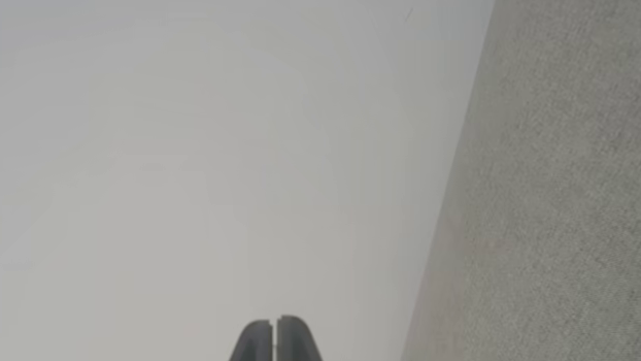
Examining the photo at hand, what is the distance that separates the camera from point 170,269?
1.942 feet

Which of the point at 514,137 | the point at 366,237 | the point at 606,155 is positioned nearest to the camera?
the point at 606,155

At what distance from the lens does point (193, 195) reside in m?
0.577

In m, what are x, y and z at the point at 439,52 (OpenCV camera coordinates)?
(0.122, -0.132, 0.568)

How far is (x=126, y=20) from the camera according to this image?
0.507m

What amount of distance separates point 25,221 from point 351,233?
391 mm

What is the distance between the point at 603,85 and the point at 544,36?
0.065 m

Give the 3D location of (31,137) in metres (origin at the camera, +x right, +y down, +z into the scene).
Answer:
(-0.314, -0.048, 0.531)

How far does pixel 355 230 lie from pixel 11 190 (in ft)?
1.332

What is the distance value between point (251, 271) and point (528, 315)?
39.9 cm

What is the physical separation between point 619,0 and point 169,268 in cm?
50.8

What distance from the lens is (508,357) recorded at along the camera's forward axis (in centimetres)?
27.8

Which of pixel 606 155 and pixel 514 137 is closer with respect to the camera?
pixel 606 155

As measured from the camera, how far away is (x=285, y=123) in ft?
1.885

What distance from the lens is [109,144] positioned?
0.545 metres

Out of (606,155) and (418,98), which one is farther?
(418,98)

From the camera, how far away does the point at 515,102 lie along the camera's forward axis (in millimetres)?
303

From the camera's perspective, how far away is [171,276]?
0.595m

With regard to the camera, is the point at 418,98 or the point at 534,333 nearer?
the point at 534,333

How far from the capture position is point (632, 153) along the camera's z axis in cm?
20.3

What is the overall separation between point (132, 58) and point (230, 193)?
0.576 ft

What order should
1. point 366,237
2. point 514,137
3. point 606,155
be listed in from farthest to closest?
1. point 366,237
2. point 514,137
3. point 606,155

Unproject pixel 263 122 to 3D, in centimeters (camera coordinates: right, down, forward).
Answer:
(-6.4, -6.4, 56.9)
